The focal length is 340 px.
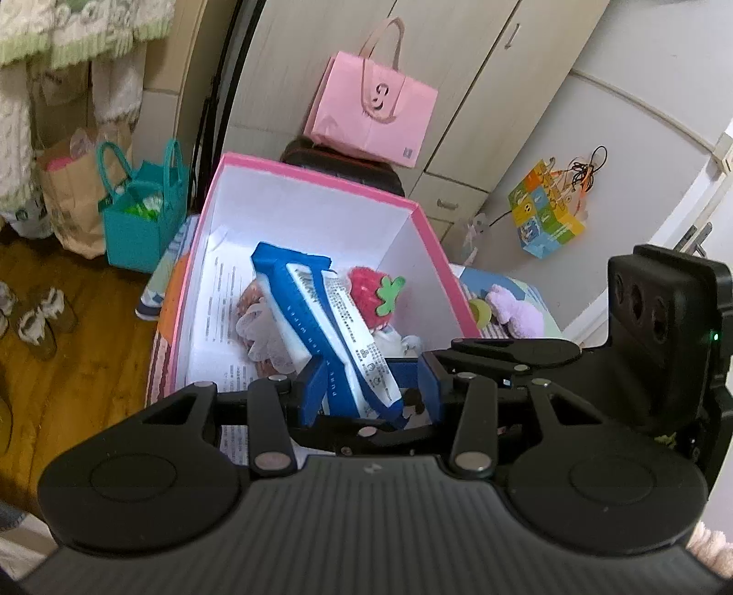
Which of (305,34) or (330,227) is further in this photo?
(305,34)

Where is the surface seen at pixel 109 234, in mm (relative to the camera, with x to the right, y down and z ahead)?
(-689, -128, 707)

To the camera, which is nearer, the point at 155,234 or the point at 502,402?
the point at 502,402

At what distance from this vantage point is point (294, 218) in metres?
0.336

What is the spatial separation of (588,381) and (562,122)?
1248 mm

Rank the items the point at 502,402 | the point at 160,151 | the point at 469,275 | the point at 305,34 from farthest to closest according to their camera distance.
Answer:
the point at 160,151 > the point at 305,34 > the point at 469,275 > the point at 502,402

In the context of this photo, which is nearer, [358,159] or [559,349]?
[559,349]

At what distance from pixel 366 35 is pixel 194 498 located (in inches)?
40.56

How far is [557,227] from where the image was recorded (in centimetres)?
90.8

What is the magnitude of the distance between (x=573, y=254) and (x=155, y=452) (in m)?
1.121

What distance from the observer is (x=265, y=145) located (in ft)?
3.168

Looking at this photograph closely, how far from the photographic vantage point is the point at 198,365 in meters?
0.242

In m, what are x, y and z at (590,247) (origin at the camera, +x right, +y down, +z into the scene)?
(0.666, -0.106, 0.879)

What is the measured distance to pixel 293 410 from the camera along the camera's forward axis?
0.100 m

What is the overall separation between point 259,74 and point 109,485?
1.008 m

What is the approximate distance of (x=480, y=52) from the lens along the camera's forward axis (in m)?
0.862

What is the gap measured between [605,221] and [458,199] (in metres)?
0.616

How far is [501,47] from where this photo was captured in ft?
2.797

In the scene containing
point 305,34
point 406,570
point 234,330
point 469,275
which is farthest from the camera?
point 305,34

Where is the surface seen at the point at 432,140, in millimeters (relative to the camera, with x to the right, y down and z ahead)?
(213, -489, 1089)

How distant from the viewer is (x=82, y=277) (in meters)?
0.849

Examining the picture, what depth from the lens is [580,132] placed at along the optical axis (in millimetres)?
942

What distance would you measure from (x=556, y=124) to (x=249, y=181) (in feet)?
3.986
